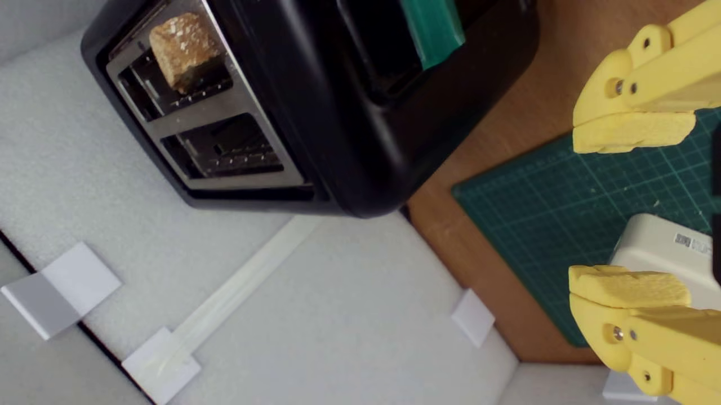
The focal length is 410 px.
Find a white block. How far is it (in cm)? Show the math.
Pixel: (474, 319)
Edge pixels: (459, 301), (487, 334)
Size in the image = √((487 − 459)² + (334 − 301)²) = 43 px
Physical size ≈ 8.0 cm
Depth = focal length × physical size / size in the image = 410 × 8.0 / 43 = 76.3 cm
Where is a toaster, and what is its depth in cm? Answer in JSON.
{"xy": [319, 122], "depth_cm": 28.3}
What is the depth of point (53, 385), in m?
0.43
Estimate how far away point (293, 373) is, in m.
0.60
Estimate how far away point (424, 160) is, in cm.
31.3
